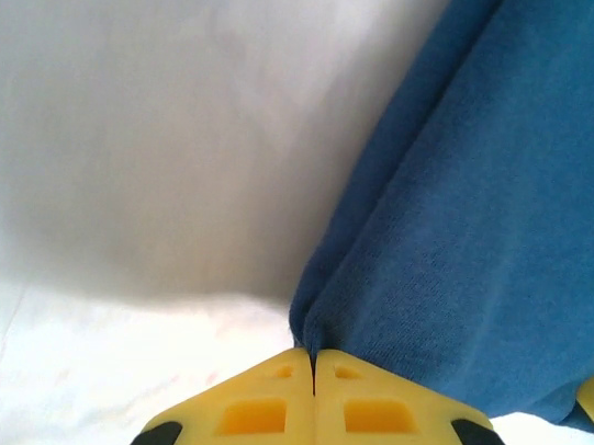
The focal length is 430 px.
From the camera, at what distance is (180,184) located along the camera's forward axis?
8.2cm

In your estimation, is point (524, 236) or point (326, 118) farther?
point (524, 236)

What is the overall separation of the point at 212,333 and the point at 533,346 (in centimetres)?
11.5

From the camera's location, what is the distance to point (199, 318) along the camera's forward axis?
0.333 ft

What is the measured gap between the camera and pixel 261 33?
72 millimetres

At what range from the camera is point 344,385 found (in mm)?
74

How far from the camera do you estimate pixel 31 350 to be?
90mm

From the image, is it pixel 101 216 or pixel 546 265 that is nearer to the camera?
pixel 101 216

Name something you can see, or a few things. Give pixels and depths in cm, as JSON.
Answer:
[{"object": "t-shirt", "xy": [514, 221], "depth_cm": 11.3}]

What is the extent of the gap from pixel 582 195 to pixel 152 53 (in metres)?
0.12

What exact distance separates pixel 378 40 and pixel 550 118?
53 millimetres

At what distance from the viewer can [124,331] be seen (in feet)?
0.32

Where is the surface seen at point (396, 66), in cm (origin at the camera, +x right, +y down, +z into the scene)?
(2.0, -3.1, 8.4)

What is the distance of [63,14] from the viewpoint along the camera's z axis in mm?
61

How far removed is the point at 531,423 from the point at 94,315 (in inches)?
8.91

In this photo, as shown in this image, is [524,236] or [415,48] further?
[524,236]

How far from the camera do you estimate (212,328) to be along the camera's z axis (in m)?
0.10

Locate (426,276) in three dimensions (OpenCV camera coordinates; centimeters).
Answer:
(3.2, 1.3, 10.5)
